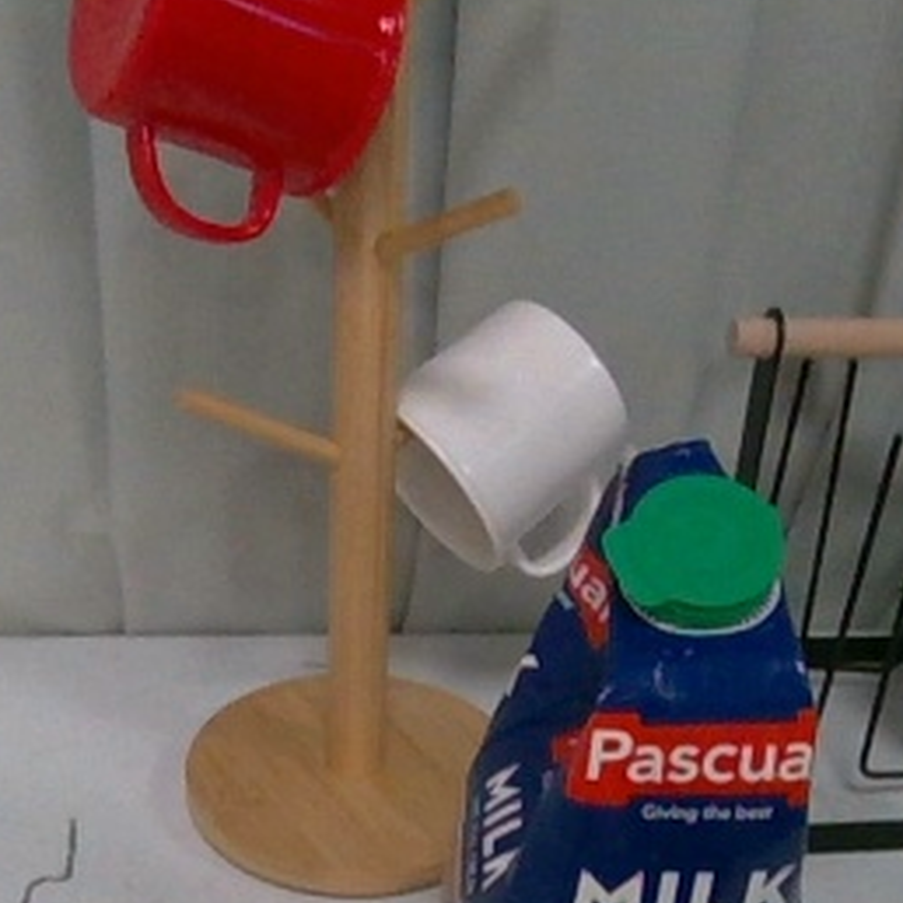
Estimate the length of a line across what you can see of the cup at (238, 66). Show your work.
Actual size: about 8.6 cm
Edge pixels: (75, 14), (378, 111)
Apparent size = sqrt((378 - 75)^2 + (111 - 14)^2) = 318 px
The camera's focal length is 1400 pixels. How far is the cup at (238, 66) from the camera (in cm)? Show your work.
Distance = focal length * actual size / apparent size = 1400 * 8.6 / 318 = 37.9 cm
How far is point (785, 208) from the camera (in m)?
0.518
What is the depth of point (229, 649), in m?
0.625
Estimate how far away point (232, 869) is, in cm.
49.7
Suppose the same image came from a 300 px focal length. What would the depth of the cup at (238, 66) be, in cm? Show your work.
Distance = focal length * actual size / apparent size = 300 * 8.6 / 318 = 8.1 cm
